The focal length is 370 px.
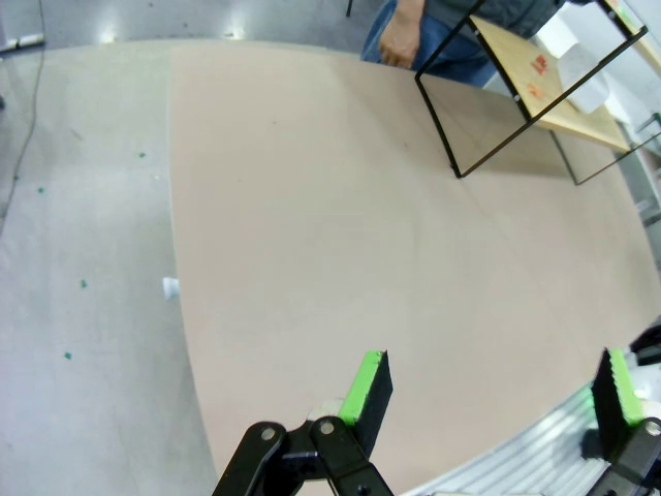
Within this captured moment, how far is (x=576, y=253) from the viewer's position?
0.678 metres

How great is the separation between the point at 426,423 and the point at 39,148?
135.7 cm

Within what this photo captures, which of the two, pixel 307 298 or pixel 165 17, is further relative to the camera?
pixel 165 17

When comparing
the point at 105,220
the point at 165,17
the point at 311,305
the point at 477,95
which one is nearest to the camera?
the point at 311,305

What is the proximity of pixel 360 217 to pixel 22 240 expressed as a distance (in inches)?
40.75

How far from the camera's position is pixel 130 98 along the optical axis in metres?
1.166

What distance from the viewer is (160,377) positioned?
37.15 inches

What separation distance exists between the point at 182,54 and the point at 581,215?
0.870m

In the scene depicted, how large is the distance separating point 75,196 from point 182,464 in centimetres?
87.1

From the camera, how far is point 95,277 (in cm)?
93.4

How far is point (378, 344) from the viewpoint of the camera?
0.441 m

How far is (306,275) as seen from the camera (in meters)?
0.434

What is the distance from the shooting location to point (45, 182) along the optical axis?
0.915 metres

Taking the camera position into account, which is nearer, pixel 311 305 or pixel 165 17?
pixel 311 305

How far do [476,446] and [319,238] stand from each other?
0.350 metres

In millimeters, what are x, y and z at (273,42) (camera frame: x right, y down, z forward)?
(-332, -1147, 1652)

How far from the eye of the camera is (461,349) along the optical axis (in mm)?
491

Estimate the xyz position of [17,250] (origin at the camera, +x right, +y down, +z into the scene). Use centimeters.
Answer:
(-95.3, -5.0, 81.4)

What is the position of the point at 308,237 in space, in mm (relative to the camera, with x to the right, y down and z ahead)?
(-36, -37, 452)

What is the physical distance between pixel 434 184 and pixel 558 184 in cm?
39.1

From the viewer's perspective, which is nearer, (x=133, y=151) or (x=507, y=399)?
(x=507, y=399)

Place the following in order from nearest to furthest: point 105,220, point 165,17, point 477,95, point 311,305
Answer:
1. point 311,305
2. point 477,95
3. point 105,220
4. point 165,17

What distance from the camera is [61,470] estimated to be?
696mm
